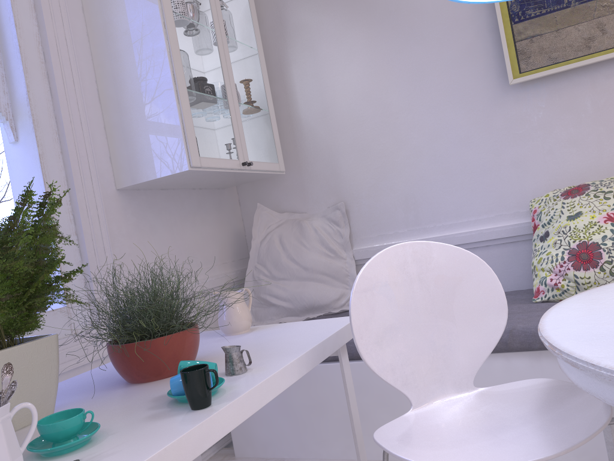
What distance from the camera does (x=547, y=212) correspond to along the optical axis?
7.17 ft

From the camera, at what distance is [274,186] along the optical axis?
2987 millimetres

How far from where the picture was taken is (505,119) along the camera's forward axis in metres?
2.46

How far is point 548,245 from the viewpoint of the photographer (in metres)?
2.08

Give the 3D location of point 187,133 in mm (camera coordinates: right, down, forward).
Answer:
(-467, -380, 2087)

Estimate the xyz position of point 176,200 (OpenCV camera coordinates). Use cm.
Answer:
(-63, -14, 258)

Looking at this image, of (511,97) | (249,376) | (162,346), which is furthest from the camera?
(511,97)

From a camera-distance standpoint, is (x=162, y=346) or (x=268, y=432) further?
(x=268, y=432)

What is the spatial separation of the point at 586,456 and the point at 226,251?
1882mm

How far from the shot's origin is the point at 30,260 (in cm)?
109

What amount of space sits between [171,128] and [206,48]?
46 centimetres

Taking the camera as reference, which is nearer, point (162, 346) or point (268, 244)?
point (162, 346)

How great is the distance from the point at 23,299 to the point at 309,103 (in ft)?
6.63

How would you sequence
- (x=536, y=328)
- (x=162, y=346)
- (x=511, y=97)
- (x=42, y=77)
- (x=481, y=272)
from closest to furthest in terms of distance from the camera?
(x=162, y=346), (x=481, y=272), (x=536, y=328), (x=42, y=77), (x=511, y=97)

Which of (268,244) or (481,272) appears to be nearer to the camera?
(481,272)

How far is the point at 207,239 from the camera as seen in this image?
276 centimetres

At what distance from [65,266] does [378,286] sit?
1.27 meters

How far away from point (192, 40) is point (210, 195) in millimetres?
871

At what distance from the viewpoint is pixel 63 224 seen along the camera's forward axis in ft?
6.60

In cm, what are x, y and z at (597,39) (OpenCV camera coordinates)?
(122, -80, 222)

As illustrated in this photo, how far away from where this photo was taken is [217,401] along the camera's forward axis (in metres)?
1.05

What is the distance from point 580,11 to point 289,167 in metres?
1.54

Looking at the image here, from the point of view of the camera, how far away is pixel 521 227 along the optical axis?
244 cm
